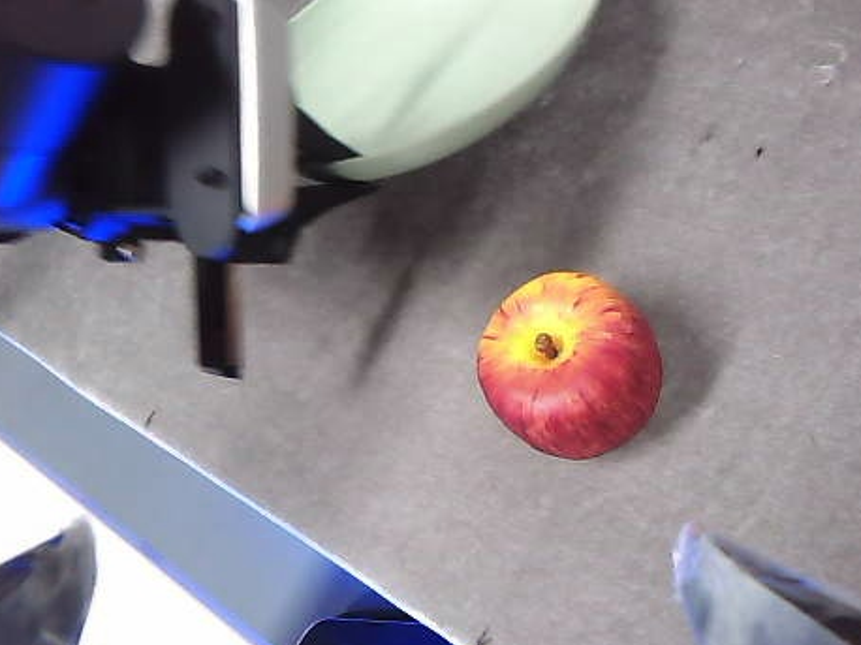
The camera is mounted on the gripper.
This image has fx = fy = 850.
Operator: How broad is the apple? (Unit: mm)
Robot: approximately 73 millimeters
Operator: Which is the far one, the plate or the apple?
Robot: the plate
